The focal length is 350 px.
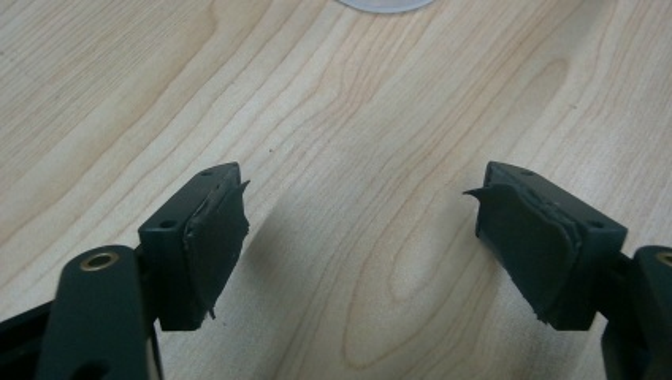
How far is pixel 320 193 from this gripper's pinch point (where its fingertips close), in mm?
15

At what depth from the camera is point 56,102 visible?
5.30 inches

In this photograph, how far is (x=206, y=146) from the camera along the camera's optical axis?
0.400ft

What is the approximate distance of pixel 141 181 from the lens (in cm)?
11.9

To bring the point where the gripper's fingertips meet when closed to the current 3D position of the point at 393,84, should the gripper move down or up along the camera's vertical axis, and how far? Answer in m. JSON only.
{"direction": "up", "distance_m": 0.040}

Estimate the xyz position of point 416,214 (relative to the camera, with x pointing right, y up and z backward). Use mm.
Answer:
(25, -8, -107)

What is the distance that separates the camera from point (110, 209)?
11.6 cm

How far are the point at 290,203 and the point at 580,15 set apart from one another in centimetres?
13.0

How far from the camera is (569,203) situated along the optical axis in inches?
2.74

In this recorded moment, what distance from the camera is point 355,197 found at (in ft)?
0.36

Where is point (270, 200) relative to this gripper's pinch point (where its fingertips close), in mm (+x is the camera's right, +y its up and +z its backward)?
(-31, -1, -1)

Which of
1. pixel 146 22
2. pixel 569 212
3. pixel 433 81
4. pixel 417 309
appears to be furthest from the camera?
pixel 146 22

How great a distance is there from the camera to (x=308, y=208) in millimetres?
111

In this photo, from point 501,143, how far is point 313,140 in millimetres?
63

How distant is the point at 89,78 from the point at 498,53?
0.16m

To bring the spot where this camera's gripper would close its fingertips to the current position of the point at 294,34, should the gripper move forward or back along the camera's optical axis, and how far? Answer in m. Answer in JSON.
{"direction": "forward", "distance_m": 0.025}

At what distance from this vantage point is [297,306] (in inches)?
3.95

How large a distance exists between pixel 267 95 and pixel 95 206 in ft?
0.23

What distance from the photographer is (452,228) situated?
0.344 ft

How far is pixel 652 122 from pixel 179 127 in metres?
0.16

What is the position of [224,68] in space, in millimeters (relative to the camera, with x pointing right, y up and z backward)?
(-44, 47, -133)

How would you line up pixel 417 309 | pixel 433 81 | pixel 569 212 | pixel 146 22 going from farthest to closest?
pixel 146 22 → pixel 433 81 → pixel 417 309 → pixel 569 212

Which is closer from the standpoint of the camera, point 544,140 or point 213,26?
point 544,140

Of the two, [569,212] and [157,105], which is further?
[157,105]

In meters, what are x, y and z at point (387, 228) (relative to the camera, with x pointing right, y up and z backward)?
(0.016, -0.012, -0.106)

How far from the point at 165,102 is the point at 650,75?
17.4cm

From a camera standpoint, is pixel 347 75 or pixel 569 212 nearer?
pixel 569 212
